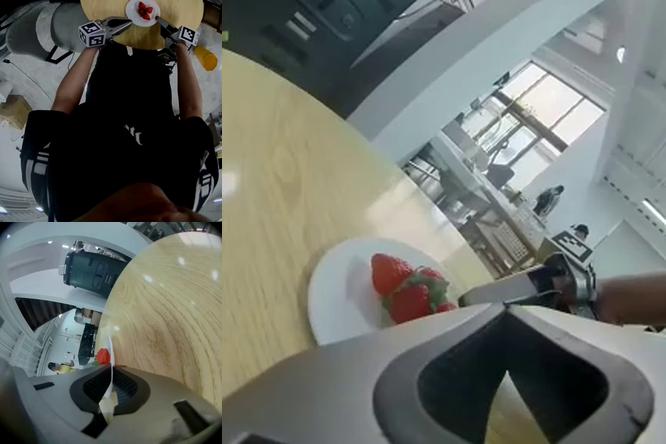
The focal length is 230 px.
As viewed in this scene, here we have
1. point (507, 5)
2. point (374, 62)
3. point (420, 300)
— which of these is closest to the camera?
point (420, 300)

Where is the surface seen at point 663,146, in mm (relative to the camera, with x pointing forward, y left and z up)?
(1822, -2518, 828)

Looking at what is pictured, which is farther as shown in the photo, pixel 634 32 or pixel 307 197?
pixel 634 32

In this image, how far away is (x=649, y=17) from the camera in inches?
32.02

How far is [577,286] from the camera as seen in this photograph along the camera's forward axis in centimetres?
19.9

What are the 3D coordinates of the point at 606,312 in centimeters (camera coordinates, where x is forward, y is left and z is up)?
(20.5, -16.6, -10.5)

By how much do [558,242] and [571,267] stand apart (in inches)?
1.63

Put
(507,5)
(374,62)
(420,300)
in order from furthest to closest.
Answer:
1. (374,62)
2. (507,5)
3. (420,300)

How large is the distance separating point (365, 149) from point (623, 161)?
364.8cm

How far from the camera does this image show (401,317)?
0.179 metres

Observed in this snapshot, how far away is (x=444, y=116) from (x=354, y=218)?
2.109ft

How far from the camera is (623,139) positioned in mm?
2450

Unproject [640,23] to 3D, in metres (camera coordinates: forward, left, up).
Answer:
(0.903, -1.342, 1.447)

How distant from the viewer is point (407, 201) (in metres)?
0.380

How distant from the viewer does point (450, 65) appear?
0.619m

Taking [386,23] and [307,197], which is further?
[386,23]

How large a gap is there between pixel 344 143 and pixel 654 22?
220.7 centimetres

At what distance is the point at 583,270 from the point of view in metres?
0.211

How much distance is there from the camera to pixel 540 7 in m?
0.528

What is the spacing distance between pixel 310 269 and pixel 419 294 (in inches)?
3.04

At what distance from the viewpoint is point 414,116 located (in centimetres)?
70.9

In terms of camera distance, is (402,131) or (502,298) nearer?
(502,298)

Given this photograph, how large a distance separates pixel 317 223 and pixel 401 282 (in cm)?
8.1
